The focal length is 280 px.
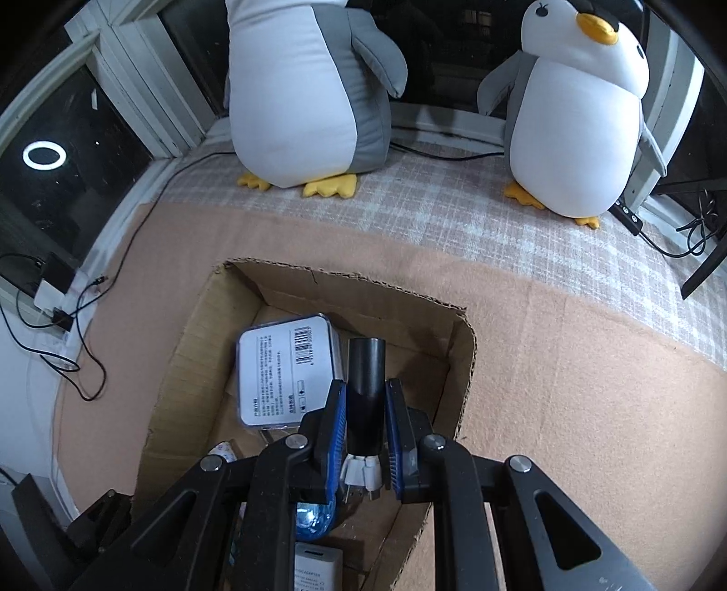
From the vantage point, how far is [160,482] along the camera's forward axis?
13.9 centimetres

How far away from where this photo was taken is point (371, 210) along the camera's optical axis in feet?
0.81

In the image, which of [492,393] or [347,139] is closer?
[492,393]

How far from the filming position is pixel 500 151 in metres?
0.25

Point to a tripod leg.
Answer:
[704,268]

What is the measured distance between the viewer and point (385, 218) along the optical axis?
241 millimetres

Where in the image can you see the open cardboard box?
(459, 364)

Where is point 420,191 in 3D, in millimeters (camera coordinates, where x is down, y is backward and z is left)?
(-119, -247, -54)

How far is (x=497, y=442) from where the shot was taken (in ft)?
0.51

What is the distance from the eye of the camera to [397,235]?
0.23 metres

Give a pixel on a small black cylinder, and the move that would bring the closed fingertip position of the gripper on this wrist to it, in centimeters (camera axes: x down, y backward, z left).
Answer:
(366, 387), offset (-0.7, 1.6, 0.1)

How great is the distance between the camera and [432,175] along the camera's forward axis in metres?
0.26

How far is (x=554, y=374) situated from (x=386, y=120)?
10.47 inches

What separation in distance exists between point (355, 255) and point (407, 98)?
9.40 inches

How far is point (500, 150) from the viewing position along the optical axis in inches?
9.95

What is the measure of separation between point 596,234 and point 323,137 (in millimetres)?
277

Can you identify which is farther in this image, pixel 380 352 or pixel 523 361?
pixel 523 361

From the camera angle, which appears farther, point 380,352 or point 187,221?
point 187,221

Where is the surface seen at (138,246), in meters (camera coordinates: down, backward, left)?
(-0.104, -0.314, 0.344)

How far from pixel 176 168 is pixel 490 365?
0.58 m
